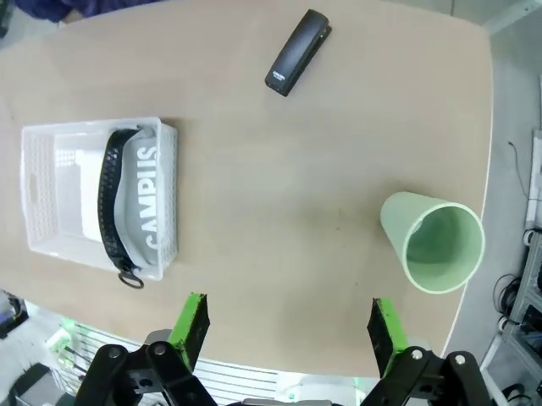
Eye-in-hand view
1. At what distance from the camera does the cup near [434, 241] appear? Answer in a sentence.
Seen from the camera, the cup near [434, 241] lies at a depth of 345 mm.
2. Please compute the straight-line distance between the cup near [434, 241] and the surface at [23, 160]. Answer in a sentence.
The vector from the cup near [434, 241] to the surface at [23, 160] has a length of 634 mm.
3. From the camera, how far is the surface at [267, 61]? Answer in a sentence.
Seen from the camera, the surface at [267, 61] lies at a depth of 389 mm.
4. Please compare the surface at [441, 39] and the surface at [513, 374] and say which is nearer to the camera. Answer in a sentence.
Looking at the surface at [441, 39] and the surface at [513, 374], what sits nearer the lens is the surface at [441, 39].
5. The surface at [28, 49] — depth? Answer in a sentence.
The depth of the surface at [28, 49] is 432 mm.
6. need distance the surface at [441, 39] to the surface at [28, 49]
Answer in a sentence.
From the surface at [441, 39] to the surface at [28, 49] it is 768 mm.
